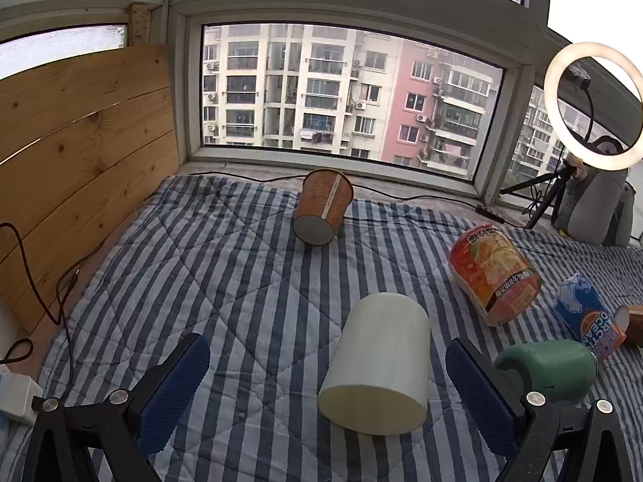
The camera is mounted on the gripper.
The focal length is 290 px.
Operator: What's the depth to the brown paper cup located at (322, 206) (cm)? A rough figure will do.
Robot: 34
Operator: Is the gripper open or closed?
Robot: Open
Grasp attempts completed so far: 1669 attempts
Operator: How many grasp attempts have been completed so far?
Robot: 1669 attempts
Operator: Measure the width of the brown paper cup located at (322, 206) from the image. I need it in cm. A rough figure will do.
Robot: 6
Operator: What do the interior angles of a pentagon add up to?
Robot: The interior angles of a pentagon add up to 540 degrees.
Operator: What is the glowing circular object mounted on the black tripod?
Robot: A ring light
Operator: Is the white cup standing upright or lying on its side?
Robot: The white cup is lying on its side.
